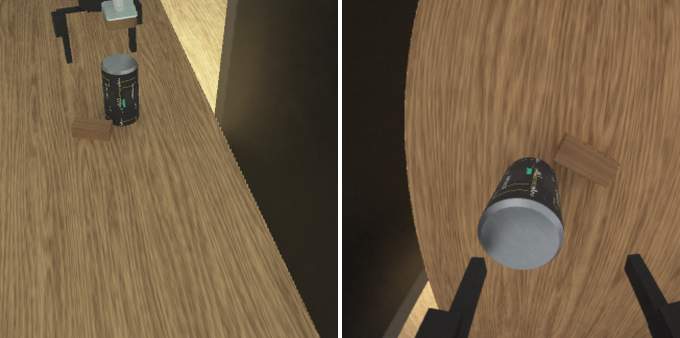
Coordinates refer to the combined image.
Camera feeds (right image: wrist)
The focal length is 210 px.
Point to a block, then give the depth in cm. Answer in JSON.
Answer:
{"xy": [585, 160], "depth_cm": 21.9}

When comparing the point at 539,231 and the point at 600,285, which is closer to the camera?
the point at 539,231

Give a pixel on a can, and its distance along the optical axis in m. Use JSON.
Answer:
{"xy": [524, 217], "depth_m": 0.141}

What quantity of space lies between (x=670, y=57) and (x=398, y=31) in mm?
679

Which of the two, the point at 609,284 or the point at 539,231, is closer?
the point at 539,231

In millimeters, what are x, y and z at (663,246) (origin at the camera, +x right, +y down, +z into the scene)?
(243, 125, 261)

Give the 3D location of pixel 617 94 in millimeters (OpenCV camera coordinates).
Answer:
(121, -90, 213)

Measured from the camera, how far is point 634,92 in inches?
8.21

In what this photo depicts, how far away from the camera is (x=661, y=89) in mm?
200

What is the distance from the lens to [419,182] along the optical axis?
288 millimetres

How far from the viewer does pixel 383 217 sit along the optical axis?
575 millimetres

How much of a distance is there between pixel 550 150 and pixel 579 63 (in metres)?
0.109

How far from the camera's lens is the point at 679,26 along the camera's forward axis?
167mm

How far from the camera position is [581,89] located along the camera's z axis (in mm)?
220

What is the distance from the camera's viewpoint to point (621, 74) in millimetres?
206

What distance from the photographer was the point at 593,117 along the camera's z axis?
227mm

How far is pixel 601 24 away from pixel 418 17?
0.235 m

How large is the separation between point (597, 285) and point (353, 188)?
59.4 centimetres
